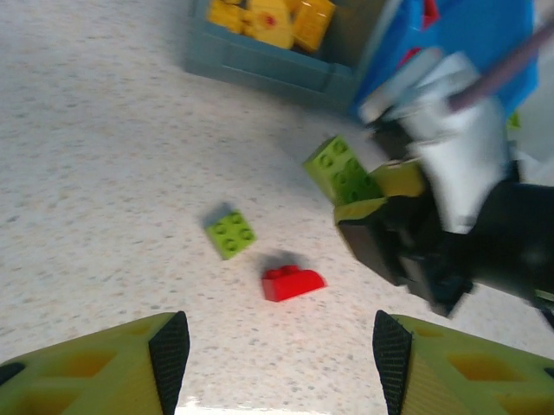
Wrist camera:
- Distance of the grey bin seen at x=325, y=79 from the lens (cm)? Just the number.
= 29.7
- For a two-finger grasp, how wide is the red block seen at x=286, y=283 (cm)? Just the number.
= 2.6
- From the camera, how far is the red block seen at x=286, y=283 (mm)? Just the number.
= 276
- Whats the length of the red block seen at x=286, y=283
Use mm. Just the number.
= 47
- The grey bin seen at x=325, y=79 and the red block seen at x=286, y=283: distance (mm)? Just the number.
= 179
